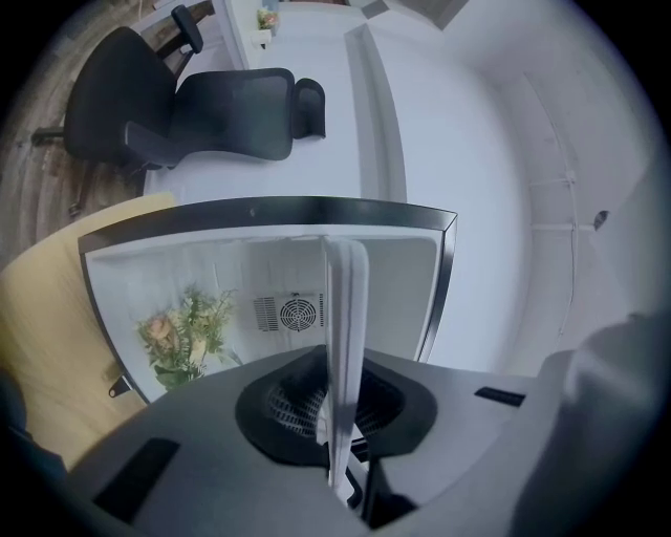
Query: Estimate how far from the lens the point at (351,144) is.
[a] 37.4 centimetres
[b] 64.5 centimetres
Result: b
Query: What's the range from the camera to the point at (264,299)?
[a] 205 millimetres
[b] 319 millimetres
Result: b
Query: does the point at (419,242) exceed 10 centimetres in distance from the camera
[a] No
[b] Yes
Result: b
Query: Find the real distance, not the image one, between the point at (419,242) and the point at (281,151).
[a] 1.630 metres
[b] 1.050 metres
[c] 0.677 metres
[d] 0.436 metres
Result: c
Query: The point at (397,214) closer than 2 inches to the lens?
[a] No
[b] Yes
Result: a
